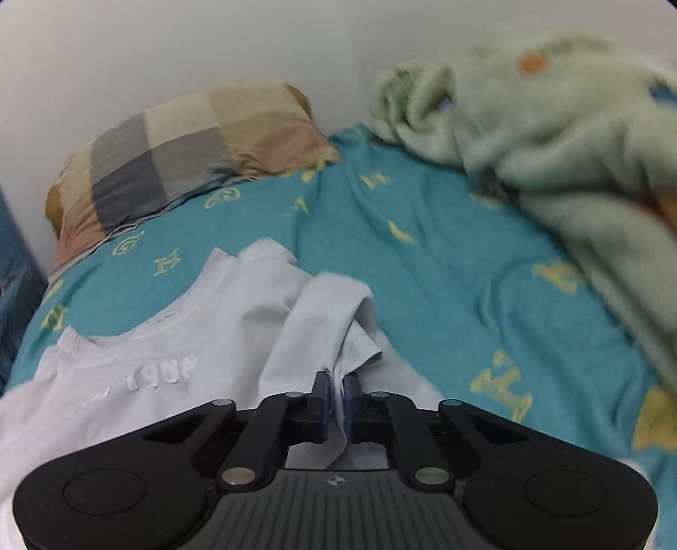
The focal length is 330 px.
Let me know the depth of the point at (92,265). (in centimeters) 45.9
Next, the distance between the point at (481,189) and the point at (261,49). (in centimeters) 89.4
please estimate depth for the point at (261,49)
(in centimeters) 88.2
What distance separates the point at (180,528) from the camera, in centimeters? 3.9
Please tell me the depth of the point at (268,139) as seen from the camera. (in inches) 28.1
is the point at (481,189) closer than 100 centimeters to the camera Yep
